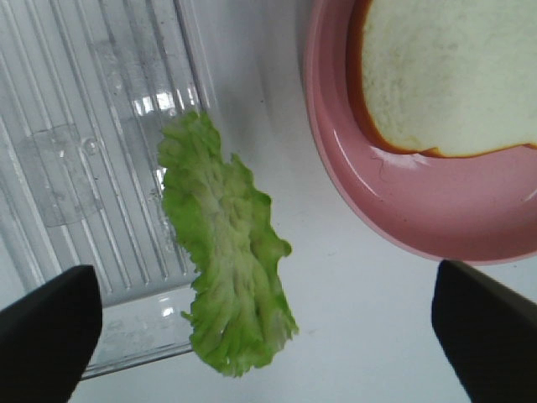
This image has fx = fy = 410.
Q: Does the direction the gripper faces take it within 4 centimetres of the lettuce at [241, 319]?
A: Yep
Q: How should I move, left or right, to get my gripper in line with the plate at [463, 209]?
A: right
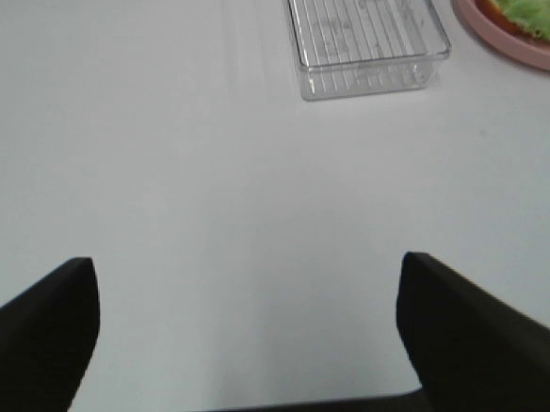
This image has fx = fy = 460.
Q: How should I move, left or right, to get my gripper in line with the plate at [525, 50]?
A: right
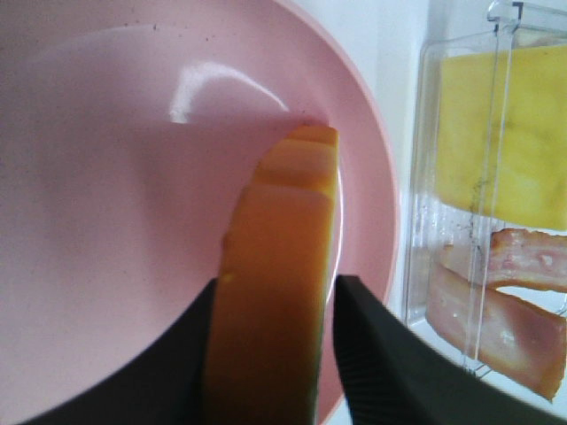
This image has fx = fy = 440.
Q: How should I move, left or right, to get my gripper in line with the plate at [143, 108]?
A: left
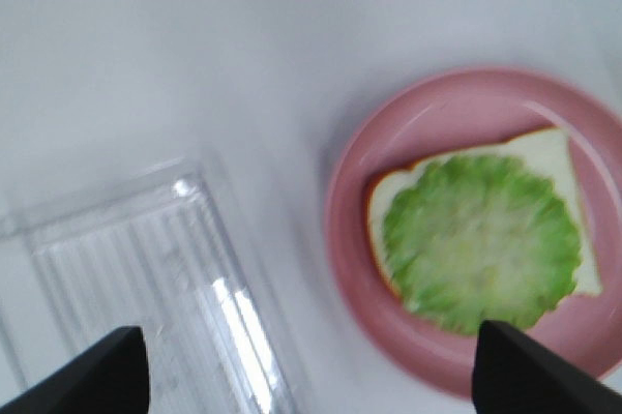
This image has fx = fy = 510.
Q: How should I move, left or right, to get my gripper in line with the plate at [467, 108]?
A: right
